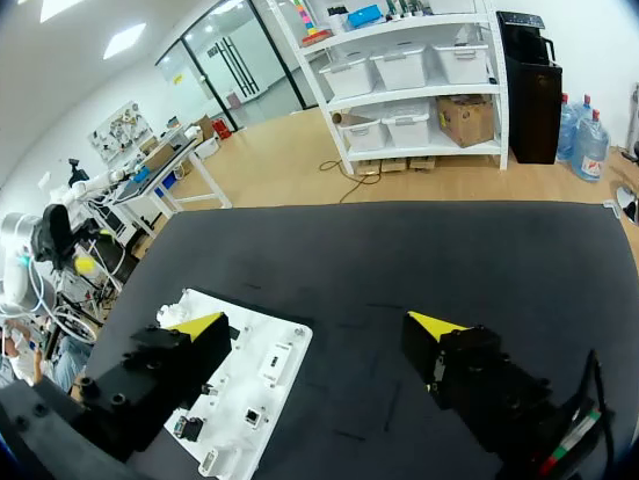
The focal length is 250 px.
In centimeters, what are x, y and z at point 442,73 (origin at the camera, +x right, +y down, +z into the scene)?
(69.3, -94.2, 102.5)

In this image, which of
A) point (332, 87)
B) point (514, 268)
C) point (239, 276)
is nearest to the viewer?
point (514, 268)

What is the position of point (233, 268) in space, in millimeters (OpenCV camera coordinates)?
(-159, 53, 436)

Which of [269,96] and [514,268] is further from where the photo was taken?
[269,96]

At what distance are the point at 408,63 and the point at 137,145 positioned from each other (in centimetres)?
331.3

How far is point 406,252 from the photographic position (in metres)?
0.314

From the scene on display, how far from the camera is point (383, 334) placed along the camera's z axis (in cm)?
25.6

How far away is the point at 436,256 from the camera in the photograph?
289mm

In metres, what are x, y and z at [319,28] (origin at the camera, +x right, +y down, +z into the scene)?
(-0.011, -1.217, 1.022)

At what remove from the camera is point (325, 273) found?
34.7 centimetres

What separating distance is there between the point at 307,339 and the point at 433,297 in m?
0.158

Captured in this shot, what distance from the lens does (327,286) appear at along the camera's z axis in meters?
0.330

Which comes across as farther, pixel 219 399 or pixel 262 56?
pixel 262 56

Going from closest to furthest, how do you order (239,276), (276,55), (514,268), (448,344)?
(448,344), (514,268), (239,276), (276,55)

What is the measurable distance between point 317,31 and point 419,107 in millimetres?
768

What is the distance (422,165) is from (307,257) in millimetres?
1309

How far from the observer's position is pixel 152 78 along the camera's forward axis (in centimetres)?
247.2

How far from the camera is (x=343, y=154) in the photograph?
5.196ft

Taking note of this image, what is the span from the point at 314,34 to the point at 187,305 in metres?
1.428

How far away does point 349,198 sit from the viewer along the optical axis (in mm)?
1509

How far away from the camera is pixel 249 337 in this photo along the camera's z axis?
1.038 ft

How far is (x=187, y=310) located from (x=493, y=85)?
5.031ft

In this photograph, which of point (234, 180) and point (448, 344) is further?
point (234, 180)
